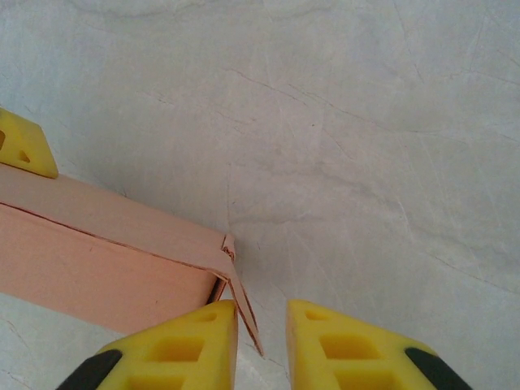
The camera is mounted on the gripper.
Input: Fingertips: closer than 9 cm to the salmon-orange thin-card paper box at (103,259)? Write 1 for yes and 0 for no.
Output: 1
